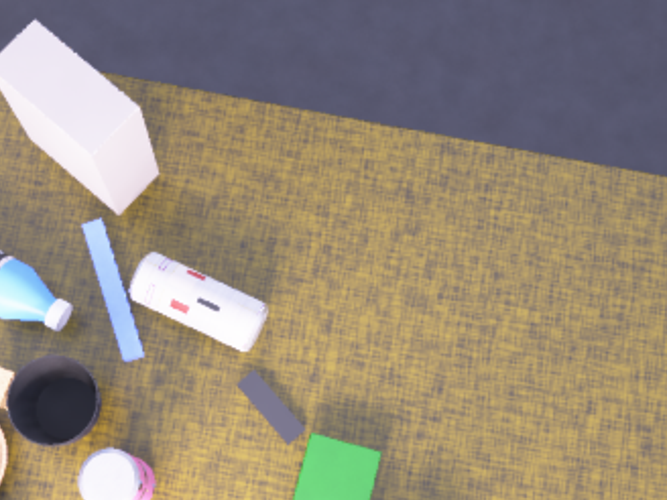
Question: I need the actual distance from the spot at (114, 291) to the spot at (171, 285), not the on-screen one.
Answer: 7.3 cm

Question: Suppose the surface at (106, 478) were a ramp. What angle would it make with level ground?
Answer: 0°

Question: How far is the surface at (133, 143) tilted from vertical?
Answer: 0°

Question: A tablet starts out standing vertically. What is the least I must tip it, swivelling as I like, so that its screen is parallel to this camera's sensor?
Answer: 74°

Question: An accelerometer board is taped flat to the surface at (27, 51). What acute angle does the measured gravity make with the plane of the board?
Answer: 90°

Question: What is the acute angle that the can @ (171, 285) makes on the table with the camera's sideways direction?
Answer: 25°

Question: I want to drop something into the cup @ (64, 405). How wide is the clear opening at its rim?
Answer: 8.3 cm

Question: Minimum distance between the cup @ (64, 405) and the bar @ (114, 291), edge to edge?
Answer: 3.8 cm

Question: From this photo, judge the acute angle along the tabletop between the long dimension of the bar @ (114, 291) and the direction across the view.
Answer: 71°

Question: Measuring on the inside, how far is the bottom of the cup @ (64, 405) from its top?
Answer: 6.9 cm

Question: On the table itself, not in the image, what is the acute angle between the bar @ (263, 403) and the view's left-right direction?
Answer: 48°

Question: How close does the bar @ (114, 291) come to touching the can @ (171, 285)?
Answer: 0.8 cm

